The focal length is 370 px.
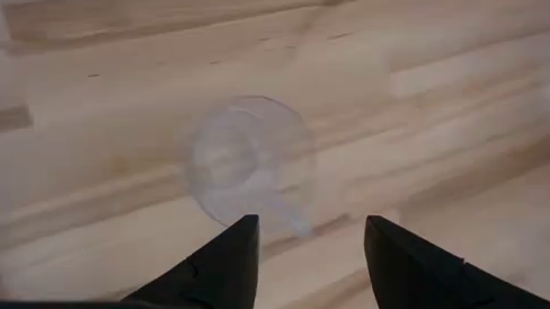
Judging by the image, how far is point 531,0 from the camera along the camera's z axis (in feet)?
1.259

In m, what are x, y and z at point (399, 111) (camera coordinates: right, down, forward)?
(0.113, -0.039, 0.329)

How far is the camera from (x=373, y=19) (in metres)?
0.315

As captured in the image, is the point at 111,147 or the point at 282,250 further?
the point at 282,250

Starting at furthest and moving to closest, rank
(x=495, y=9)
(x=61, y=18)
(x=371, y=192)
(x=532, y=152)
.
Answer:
(x=532, y=152) > (x=495, y=9) > (x=371, y=192) > (x=61, y=18)

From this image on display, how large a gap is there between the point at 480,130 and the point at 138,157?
1.066 feet

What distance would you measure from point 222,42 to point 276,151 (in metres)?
0.090

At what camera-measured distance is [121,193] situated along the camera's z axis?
250 mm

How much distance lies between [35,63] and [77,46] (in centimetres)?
2.6

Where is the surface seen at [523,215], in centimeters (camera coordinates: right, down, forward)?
(28.0, 6.9, 39.7)

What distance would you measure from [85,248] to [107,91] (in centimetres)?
10.5

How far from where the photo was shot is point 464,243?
36.6cm

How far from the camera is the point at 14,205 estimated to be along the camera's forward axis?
228 millimetres

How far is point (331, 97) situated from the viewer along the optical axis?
0.304 meters

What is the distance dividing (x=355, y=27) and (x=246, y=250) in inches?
10.65

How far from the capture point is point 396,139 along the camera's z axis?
1.080ft

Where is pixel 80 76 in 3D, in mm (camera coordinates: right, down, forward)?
(-124, -50, 239)

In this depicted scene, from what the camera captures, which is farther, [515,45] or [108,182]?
[515,45]

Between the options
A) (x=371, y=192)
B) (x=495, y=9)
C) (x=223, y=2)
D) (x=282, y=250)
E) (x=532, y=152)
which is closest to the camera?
(x=223, y=2)

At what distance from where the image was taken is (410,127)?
1.097 feet

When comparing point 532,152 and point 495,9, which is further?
point 532,152

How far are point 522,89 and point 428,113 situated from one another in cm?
13.2

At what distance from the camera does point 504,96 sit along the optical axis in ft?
1.235
